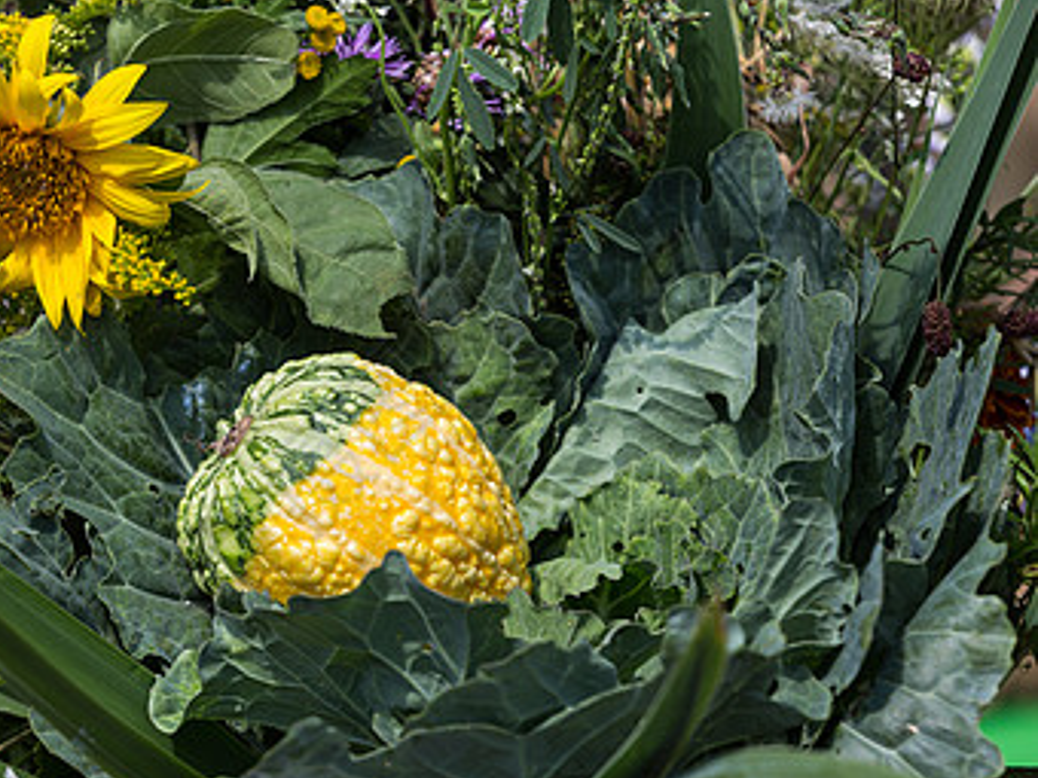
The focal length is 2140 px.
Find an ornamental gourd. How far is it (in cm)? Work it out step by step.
Position in the image: (349, 489)
Opposite edges: (193, 477), (517, 511)
Span in the image = √((517 − 193)² + (511 − 477)²) = 326 px
Actual span ≈ 9.9 cm
Distance from the camera = focal length × actual span ÷ span in the image = 2140 × 9.9 ÷ 326 = 65.0 cm
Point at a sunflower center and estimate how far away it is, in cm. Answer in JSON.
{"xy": [22, 184], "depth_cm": 68.4}
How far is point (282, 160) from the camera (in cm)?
75.1
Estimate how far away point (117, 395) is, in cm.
71.1
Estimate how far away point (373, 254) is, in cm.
70.2
